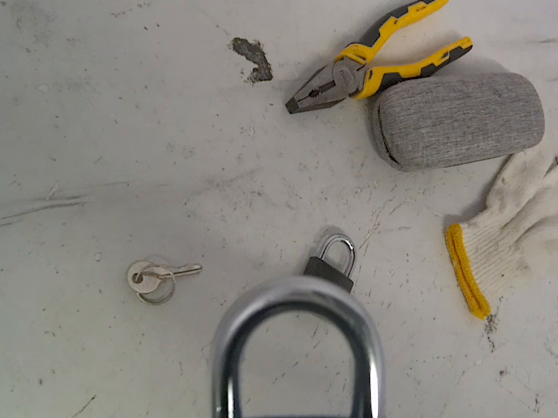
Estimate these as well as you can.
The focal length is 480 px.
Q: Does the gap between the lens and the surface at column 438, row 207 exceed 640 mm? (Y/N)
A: N.
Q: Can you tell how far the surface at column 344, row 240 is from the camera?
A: 310 mm.
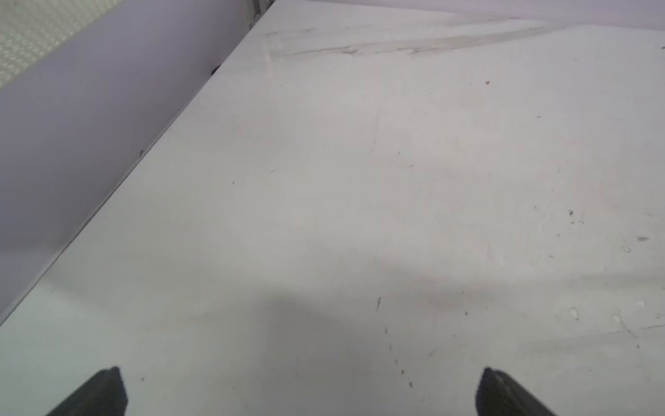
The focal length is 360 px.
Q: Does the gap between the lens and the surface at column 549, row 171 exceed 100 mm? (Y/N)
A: Y.
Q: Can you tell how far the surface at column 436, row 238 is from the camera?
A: 221 mm.
